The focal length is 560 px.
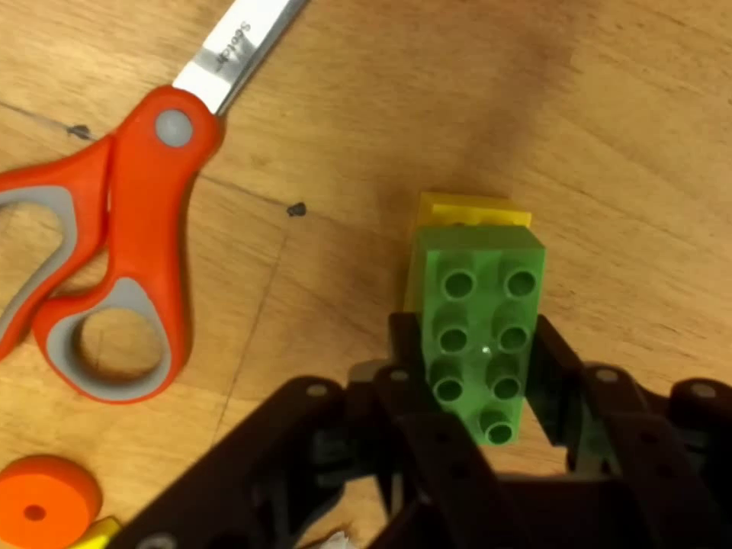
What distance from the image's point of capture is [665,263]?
0.679 ft

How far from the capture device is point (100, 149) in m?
0.17

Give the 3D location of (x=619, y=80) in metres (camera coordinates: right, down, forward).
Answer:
(0.082, -0.063, 0.181)

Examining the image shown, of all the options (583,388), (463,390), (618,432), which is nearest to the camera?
(618,432)

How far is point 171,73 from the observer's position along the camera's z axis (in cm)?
16.7

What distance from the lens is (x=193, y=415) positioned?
210mm

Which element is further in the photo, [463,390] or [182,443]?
[182,443]

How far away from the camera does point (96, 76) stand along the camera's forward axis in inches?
6.50

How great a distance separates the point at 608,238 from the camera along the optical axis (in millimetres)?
201

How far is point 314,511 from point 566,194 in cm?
13.5

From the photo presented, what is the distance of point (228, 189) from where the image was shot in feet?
0.59

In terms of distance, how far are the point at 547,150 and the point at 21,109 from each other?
164 mm

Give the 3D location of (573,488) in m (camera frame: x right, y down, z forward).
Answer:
(0.035, 0.036, 0.093)

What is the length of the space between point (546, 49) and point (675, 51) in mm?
43

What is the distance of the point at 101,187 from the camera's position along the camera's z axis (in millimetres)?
167

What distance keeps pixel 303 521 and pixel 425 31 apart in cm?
14.0

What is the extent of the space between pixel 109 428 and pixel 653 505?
0.19 metres

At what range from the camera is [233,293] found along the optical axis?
19.5cm

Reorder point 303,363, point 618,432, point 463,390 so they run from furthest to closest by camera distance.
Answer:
1. point 303,363
2. point 463,390
3. point 618,432

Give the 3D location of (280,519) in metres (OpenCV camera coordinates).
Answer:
(-0.016, 0.045, 0.101)

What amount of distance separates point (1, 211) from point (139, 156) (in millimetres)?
52

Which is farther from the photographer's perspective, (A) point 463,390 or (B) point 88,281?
(B) point 88,281

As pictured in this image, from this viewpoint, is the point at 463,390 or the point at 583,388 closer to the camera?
the point at 583,388
